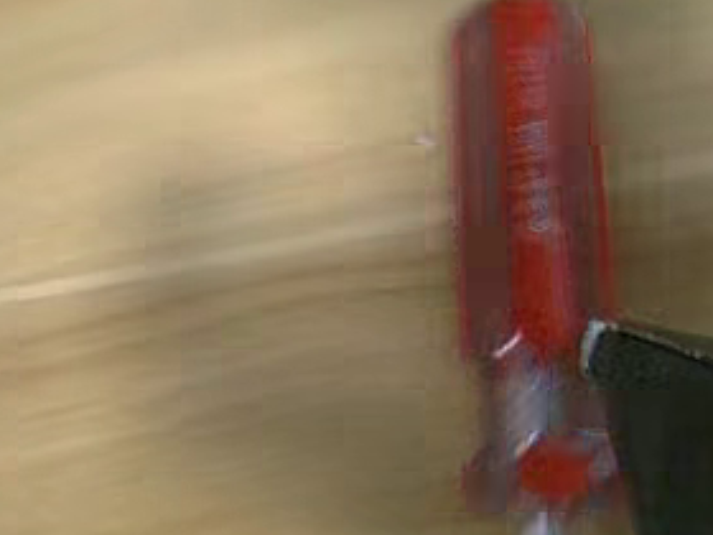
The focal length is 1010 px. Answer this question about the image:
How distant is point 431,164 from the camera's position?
17.8cm

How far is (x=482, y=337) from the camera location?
14.8 centimetres

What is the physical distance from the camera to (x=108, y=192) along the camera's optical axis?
0.19m

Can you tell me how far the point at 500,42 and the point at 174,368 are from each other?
75 millimetres

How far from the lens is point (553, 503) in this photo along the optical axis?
0.14m

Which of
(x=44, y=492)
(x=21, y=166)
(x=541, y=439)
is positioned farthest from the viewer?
(x=21, y=166)

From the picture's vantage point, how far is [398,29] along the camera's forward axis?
0.623ft

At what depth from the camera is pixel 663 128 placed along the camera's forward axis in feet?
0.58

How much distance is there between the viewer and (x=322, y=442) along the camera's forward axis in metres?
0.16

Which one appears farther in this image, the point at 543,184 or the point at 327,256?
the point at 327,256

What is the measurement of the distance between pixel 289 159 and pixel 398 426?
52 mm

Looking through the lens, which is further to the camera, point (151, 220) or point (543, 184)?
point (151, 220)

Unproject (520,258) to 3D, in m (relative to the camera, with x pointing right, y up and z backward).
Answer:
(0.023, 0.001, -0.150)

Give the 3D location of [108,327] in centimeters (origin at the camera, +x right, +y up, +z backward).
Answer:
(-4.5, -1.1, -17.7)

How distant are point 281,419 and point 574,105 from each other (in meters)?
0.07

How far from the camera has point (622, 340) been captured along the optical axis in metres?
0.11

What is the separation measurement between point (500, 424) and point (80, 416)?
0.07 meters

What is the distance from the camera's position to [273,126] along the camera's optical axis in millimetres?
186

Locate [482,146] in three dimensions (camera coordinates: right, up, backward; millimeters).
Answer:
(18, 18, -158)

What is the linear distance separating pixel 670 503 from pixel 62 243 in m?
0.12

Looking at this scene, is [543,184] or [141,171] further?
[141,171]

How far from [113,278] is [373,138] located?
0.174 ft

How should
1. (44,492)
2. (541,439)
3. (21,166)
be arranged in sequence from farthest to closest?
(21,166) → (44,492) → (541,439)
